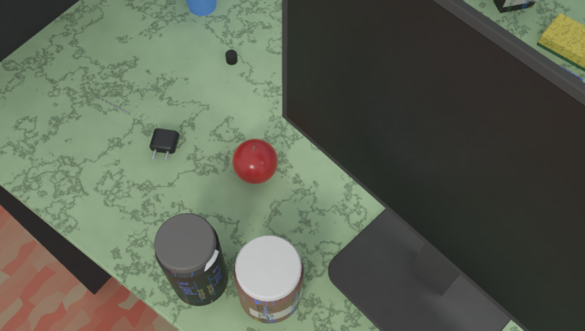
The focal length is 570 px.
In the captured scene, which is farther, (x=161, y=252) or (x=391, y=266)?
(x=391, y=266)

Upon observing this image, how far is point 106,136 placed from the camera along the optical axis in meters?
0.88

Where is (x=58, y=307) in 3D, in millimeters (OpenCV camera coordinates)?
(-695, 423, 1679)

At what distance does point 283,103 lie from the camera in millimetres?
722

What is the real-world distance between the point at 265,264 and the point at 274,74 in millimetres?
385

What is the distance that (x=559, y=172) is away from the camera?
0.42 metres

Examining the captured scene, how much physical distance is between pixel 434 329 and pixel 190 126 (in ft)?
1.53

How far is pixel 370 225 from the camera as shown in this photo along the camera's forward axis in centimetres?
80.0

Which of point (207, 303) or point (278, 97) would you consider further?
point (278, 97)

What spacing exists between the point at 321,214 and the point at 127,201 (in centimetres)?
28.1

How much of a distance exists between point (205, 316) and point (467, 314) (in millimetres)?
343

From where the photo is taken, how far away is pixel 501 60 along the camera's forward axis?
0.40 meters

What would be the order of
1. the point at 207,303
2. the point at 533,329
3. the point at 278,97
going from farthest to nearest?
1. the point at 278,97
2. the point at 207,303
3. the point at 533,329

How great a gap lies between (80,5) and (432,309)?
781mm

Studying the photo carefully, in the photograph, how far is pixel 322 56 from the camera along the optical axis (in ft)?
1.89

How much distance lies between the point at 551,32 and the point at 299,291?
0.64 metres

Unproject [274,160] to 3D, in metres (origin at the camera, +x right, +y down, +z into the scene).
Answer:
(-0.025, -0.007, 0.808)

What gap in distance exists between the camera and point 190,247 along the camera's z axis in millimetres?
636

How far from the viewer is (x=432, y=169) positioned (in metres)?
0.55

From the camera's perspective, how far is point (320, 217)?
2.677 ft

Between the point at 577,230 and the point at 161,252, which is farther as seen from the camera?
the point at 161,252

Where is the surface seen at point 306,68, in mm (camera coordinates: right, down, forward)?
(15, -106, 617)

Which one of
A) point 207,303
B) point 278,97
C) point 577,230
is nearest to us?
point 577,230
